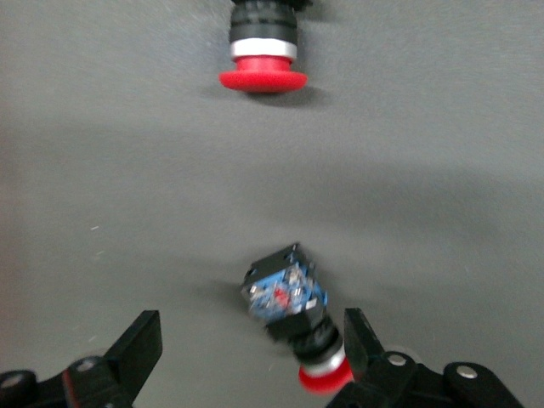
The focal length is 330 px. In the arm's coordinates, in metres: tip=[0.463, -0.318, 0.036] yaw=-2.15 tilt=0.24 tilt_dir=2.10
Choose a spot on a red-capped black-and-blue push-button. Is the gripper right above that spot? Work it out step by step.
Red-capped black-and-blue push-button: at (293, 316)
Where the gripper would land: (256, 323)
Error right in the image: about 0.020 m
Error up in the image: about 0.007 m
Image right, in the arm's axes = (cos(yaw), sin(yaw)) = (cos(-2.15), sin(-2.15)) = (-0.547, -0.837)
Image up, in the arm's axes = (-sin(yaw), cos(yaw)) = (0.837, -0.547)
Move = error right * image right + error up * image up = 0.020 * (-0.547, -0.837) + 0.007 * (0.837, -0.547) = (-0.005, -0.021) m
Target = tip + move = (0.463, -0.318) + (-0.005, -0.021) = (0.458, -0.339) m
Distance to move = sqrt((-0.005)^2 + (-0.021)^2) = 0.022 m
Lined up (within 0.02 m)? 0.022 >= 0.02, so no
